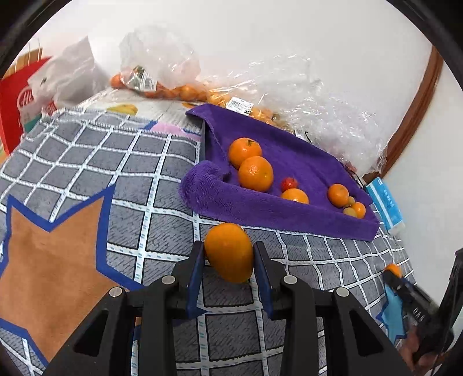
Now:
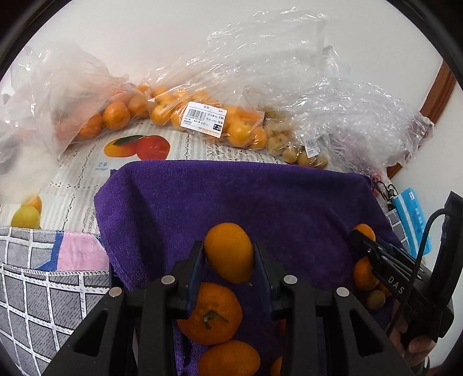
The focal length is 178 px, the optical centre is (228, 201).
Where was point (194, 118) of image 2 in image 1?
[234, 105]
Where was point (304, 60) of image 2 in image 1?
[300, 85]
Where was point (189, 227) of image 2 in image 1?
[233, 138]
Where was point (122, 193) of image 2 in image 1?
[209, 109]
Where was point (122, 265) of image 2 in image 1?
[210, 123]
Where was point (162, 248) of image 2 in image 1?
[220, 139]
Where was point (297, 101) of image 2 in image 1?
[293, 108]
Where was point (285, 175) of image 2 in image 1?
[283, 135]
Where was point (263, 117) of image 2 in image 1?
[272, 114]
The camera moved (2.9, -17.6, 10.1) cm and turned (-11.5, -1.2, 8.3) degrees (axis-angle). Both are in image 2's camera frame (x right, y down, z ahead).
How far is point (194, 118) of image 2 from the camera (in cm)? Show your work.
Same point in image 1: (234, 105)
Lens distortion: too large to triangulate
Depth by eye ≈ 20.5 cm
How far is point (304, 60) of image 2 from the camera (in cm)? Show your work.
Same point in image 1: (300, 85)
Lens distortion: too large to triangulate
Depth by eye ≈ 18.6 cm
